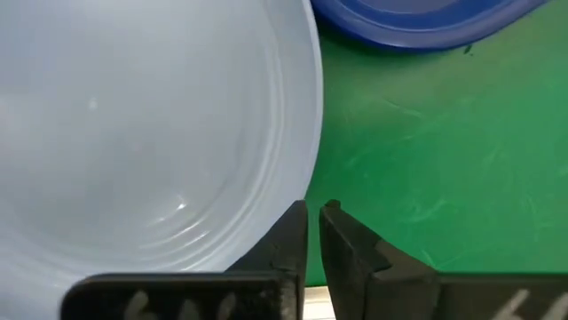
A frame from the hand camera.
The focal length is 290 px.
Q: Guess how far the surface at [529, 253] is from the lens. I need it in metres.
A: 0.172
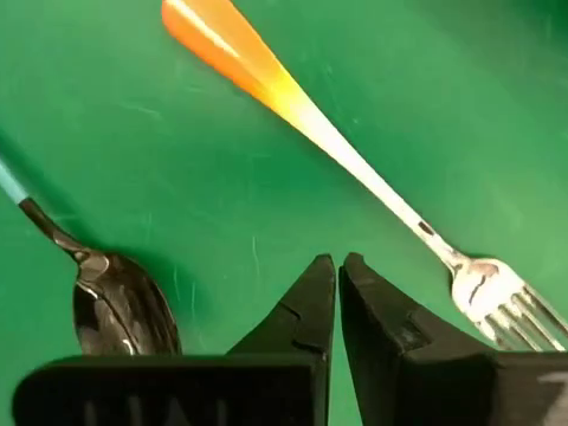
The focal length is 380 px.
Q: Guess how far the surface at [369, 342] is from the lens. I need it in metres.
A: 0.075
